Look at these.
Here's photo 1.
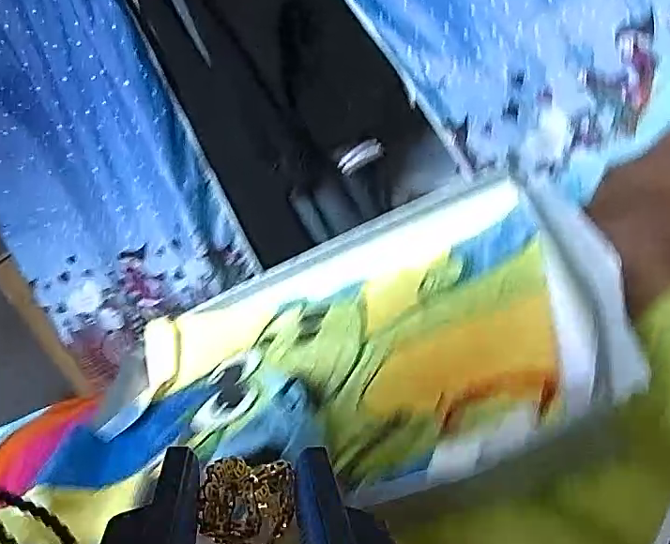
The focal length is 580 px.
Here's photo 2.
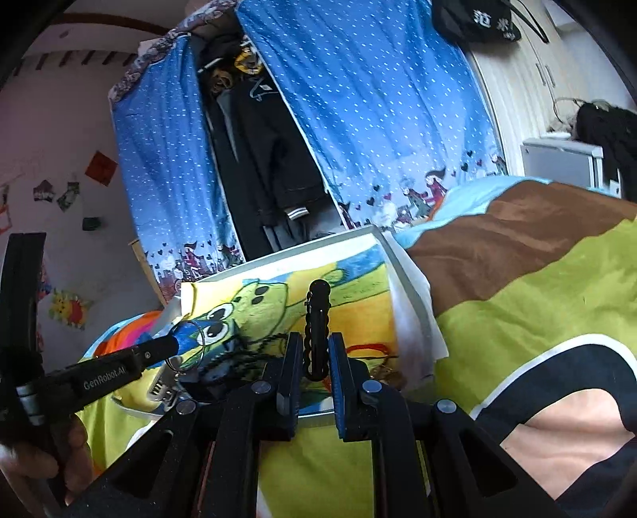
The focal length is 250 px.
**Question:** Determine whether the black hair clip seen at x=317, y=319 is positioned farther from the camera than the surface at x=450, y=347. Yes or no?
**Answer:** No.

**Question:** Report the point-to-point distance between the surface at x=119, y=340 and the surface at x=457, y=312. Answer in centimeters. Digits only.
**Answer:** 74.7

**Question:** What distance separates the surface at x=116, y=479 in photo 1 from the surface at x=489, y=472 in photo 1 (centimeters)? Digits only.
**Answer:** 29.2

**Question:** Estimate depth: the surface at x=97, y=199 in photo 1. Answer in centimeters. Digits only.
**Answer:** 114.2

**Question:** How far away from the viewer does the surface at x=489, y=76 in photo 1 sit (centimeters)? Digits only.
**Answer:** 83.6

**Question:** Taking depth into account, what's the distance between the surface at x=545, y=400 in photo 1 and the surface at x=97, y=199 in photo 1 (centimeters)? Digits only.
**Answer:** 109.7

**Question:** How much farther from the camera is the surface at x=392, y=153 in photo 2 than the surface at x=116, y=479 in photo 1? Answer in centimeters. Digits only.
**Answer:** 33.0

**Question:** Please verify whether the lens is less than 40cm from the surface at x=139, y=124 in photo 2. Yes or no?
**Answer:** No.

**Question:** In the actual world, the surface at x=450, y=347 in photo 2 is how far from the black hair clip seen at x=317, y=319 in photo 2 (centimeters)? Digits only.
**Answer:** 12.5

